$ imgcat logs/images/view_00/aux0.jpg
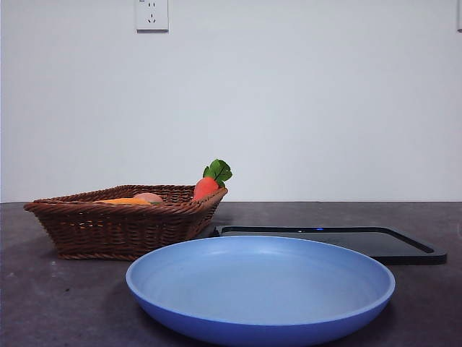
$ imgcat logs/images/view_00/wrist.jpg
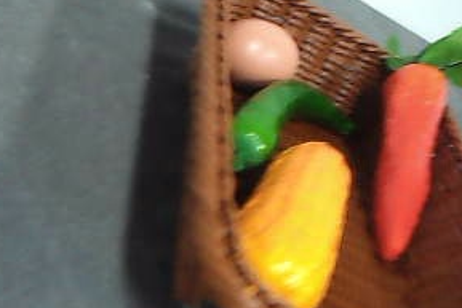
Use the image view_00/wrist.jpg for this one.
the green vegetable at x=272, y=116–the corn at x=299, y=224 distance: 10.1 centimeters
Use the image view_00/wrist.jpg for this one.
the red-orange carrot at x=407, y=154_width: 3.2 centimeters
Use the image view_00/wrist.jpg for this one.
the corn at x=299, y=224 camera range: 29.4 centimeters
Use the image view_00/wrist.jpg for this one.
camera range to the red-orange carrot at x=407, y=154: 43.1 centimeters
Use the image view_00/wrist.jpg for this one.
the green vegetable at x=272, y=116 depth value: 38.3 centimeters
